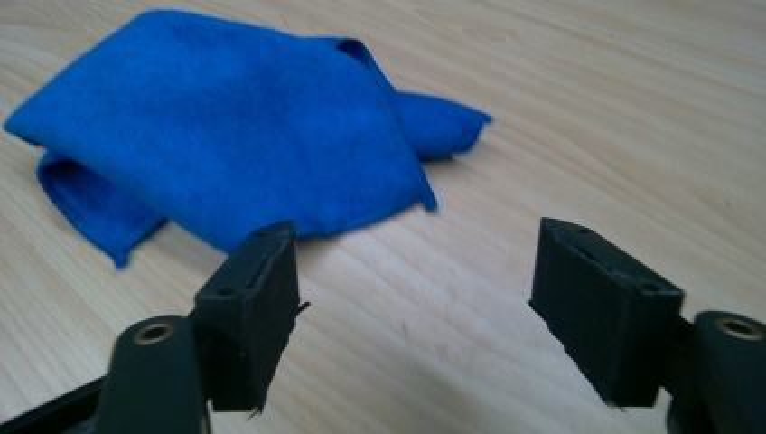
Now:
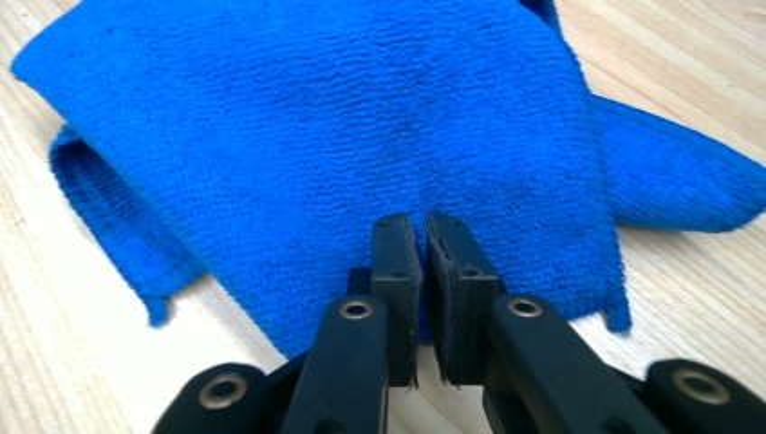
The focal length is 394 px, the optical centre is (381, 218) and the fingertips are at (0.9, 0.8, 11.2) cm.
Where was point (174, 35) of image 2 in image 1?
[122, 91]
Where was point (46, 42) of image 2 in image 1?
[33, 104]
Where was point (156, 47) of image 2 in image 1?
[111, 99]
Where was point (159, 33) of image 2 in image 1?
[112, 91]
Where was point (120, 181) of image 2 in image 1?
[90, 181]
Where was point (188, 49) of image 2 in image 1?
[133, 98]
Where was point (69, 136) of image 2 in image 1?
[53, 157]
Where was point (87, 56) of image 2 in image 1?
[66, 108]
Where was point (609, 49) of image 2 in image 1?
[410, 68]
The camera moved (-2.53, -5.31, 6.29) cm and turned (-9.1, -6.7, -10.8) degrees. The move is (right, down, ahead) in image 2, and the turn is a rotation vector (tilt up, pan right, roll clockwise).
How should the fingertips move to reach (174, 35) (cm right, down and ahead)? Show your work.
In image 1: (122, 91)
Lens distortion: small
Corrected for the turn = (122, 91) rotated by (9.1, 6.7, 10.8) degrees = (201, -15)
Disparity in y = -15 − 35 = -50 px
Pixels from centre = -15 − 218 = -233 px
Depth = (focal length × move down − pixels from centre × move ahead) ÷ disparity = (394 × (-5.31) − (-233) × 6.29) ÷ (-50) = (-2092.14 − (-1465.57)) ÷ (-50) = -626.57 ÷ (-50) = 12.5 cm
Right of the camera = (x − centre x) × depth ÷ focal length = (174 − 381) × 12.5 ÷ 394 = -6.6 cm
Down from the camera = (y − centre y) × depth ÷ focal length = (35 − 218) × 12.5 ÷ 394 = -5.8 cm
Offset = (right, down, depth) − fingertips = (-6.6, -5.8, 12.5) − (0.9, 0.8, 11.2) = (-7.5, -6.6, 1.3) cm
Would closing now pinch that exact spot? no
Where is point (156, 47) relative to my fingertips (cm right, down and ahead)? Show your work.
In image 1: (111, 99)
Lens distortion: small
Corrected for the turn = (111, 99) rotated by (9.1, 6.7, 10.8) degrees = (190, -8)
Disparity in y = -8 − 47 = -55 px
Pixels from centre = -8 − 218 = -226 px
Depth = (focal length × move down − pixels from centre × move ahead) ÷ disparity = (394 × (-5.31) − (-226) × 6.29) ÷ (-55) = (-2092.14 − (-1421.54)) ÷ (-55) = -670.6 ÷ (-55) = 12.2 cm
Right of the camera = (x − centre x) × depth ÷ focal length = (156 − 381) × 12.2 ÷ 394 = -7.0 cm
Down from the camera = (y − centre y) × depth ÷ focal length = (47 − 218) × 12.2 ÷ 394 = -5.3 cm
Offset = (right, down, depth) − fingertips = (-7.0, -5.3, 12.2) − (0.9, 0.8, 11.2) = (-7.9, -6.1, 1.0) cm
Would closing now pinch that exact spot? no
